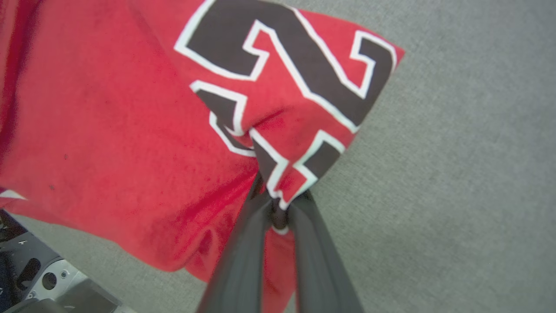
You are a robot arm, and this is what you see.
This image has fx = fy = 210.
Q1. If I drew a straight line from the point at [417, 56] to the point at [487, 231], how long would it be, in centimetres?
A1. 13.4

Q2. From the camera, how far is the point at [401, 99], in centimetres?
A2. 14.1

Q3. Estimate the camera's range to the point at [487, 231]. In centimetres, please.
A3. 14.3

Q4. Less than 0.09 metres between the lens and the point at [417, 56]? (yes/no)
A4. No.

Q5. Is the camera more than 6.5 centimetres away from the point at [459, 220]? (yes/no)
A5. Yes.

